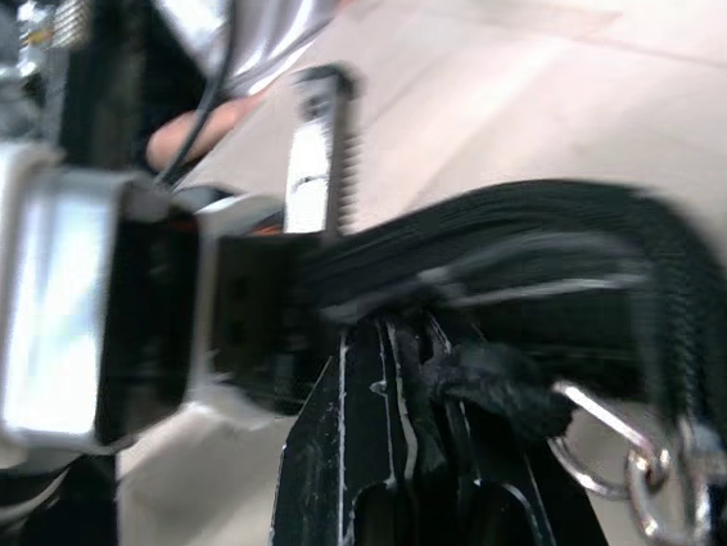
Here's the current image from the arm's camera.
Is point (427, 131) more remote from the camera than point (284, 393)? (Y/N) Answer: Y
Is point (466, 261) more remote from the camera than point (267, 391)? (Y/N) Answer: N
Is point (380, 281) more remote from the camera than point (609, 71)? (Y/N) Answer: N
Is point (123, 395) more than 5 centimeters from where the picture was taken? (Y/N) Answer: Y
